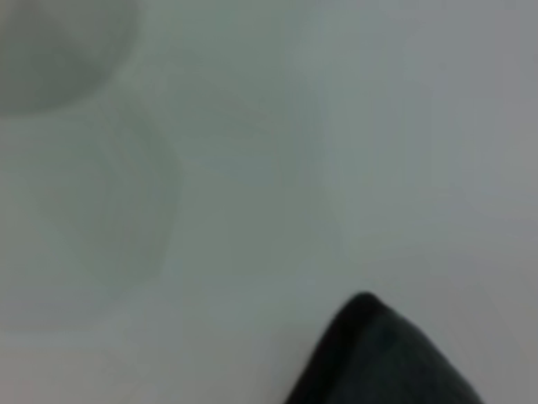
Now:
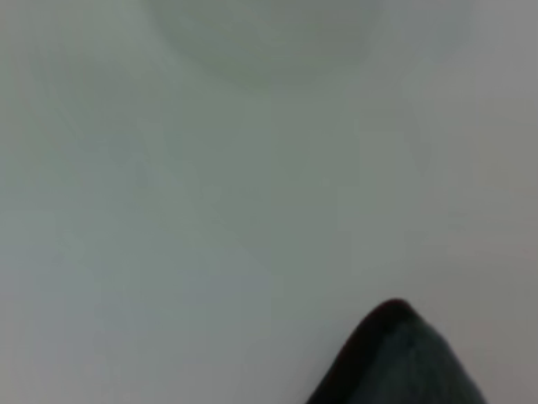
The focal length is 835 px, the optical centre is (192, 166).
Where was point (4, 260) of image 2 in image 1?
out of view
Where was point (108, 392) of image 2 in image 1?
out of view
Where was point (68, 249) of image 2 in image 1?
out of view
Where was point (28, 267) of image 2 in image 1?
out of view
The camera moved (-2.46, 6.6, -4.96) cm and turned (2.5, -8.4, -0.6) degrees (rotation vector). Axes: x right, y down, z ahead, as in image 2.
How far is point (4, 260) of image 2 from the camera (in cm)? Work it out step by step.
In image 1: out of view, so can't triangulate
Depth: about 22.7 cm
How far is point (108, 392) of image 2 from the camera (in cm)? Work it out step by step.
In image 1: out of view, so can't triangulate
Depth: about 21.6 cm
